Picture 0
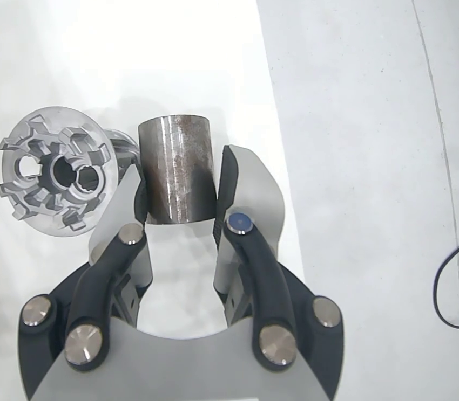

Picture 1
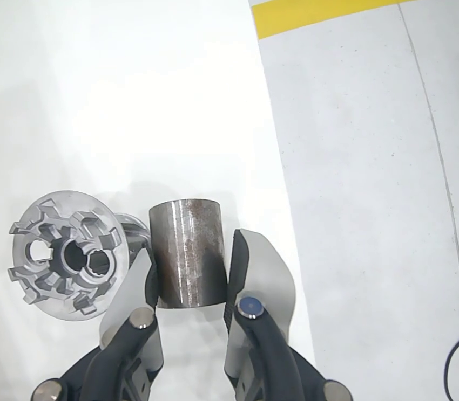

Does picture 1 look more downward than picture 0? no
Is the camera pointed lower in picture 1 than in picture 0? no
